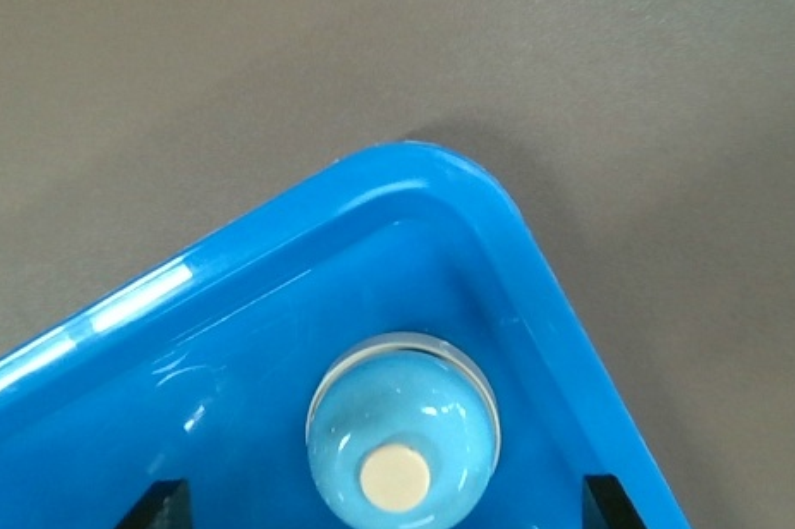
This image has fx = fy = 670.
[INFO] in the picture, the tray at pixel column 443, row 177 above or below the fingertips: Above.
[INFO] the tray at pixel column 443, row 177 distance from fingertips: 0.082 m.
